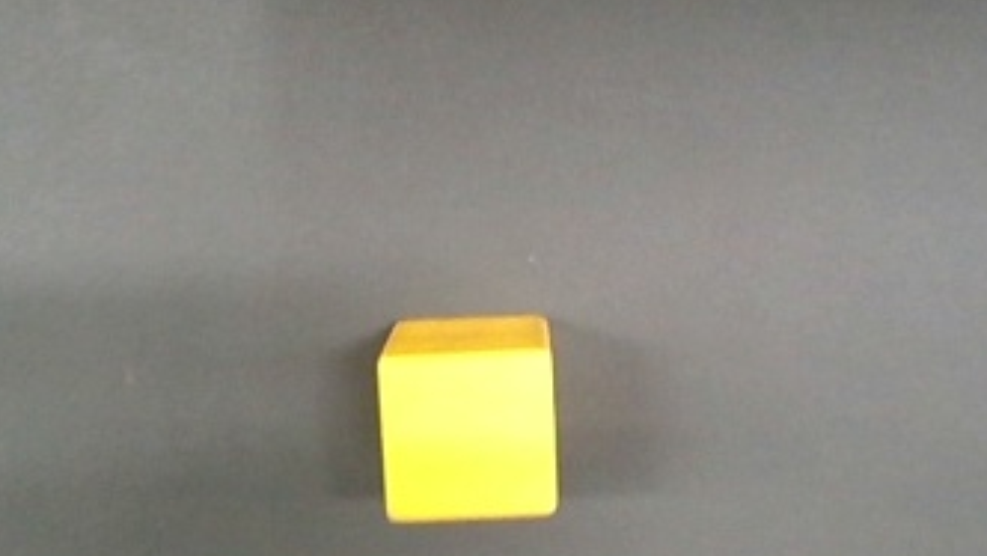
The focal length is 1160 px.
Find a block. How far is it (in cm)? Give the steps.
Position in the image: (468, 423)
Opposite edges: (376, 423), (557, 415)
Apparent size = sqrt((557 - 376)^2 + (423 - 415)^2) = 181 px
Real size ≈ 5.2 cm
Distance = focal length * real size / apparent size = 1160 * 5.2 / 181 = 33.3 cm
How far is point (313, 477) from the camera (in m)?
0.383
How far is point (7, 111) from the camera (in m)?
0.368
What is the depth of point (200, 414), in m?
0.380
